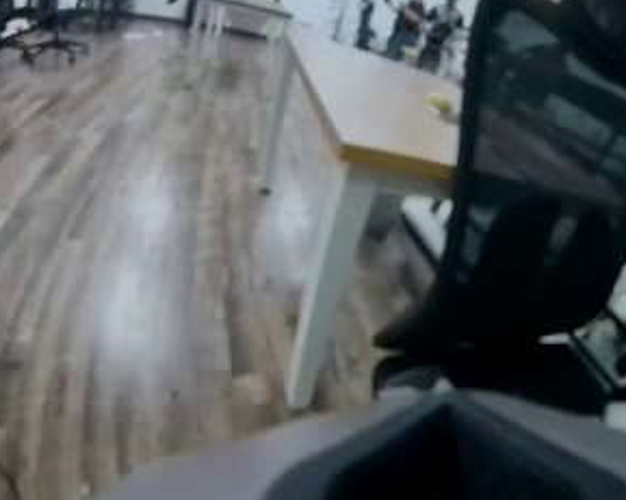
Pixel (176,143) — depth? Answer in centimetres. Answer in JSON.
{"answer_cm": 190.6}
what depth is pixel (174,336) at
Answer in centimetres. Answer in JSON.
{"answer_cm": 99.9}
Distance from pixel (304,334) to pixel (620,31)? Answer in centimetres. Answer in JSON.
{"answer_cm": 74.4}
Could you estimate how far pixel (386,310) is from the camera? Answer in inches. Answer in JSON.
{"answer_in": 47.5}
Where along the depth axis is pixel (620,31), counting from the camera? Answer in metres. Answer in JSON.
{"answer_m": 0.257}
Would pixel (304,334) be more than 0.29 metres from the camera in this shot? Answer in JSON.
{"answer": true}
